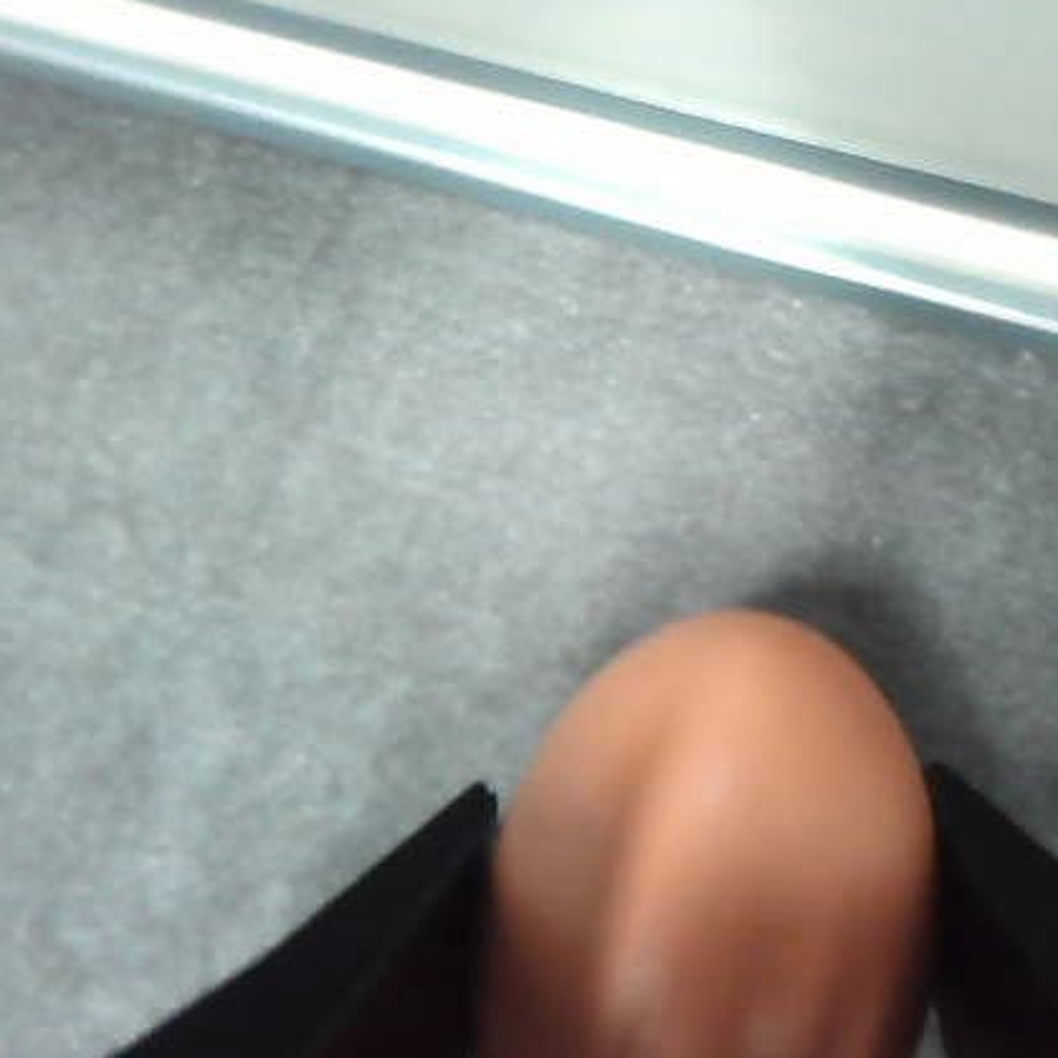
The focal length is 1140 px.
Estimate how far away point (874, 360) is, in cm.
14.4
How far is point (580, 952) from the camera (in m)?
0.088
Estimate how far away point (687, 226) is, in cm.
12.5
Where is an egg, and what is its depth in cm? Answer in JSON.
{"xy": [712, 869], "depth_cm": 8.9}
